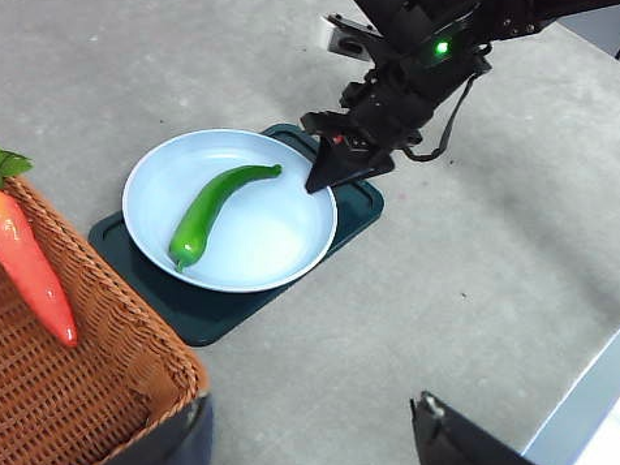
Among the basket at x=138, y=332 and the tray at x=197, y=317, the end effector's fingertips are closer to the basket.
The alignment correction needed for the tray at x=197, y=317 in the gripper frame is 10.3 cm left and 12.7 cm down.
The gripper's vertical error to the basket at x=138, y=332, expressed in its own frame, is 11.1 cm down.
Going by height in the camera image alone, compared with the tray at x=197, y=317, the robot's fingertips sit lower.
